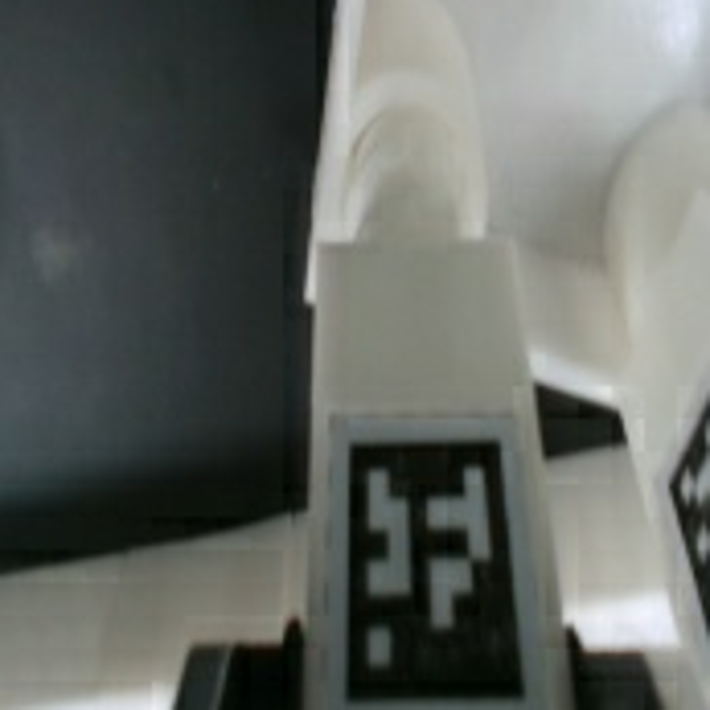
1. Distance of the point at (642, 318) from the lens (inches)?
5.6
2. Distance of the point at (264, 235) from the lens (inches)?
6.5
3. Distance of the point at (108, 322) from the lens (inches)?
6.9
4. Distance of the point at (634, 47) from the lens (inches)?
5.6
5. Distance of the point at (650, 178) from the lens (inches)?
5.8
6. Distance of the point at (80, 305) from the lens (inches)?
6.8
